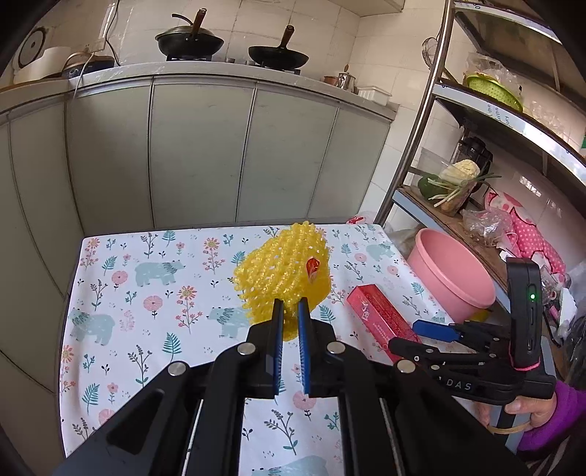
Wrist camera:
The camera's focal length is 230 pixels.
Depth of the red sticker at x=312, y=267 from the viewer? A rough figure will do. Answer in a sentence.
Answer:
Looking through the camera, the red sticker at x=312, y=267 is about 14 centimeters away.
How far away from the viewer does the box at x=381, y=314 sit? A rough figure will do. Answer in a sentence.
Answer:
The distance from the camera to the box at x=381, y=314 is 24 centimeters.
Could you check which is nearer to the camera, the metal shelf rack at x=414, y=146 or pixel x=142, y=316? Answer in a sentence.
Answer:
Comparing the metal shelf rack at x=414, y=146 with pixel x=142, y=316, the nearer to the camera is pixel x=142, y=316.
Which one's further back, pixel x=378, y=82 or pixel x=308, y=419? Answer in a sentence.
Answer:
Looking at pixel x=378, y=82 and pixel x=308, y=419, the one further back is pixel x=378, y=82.
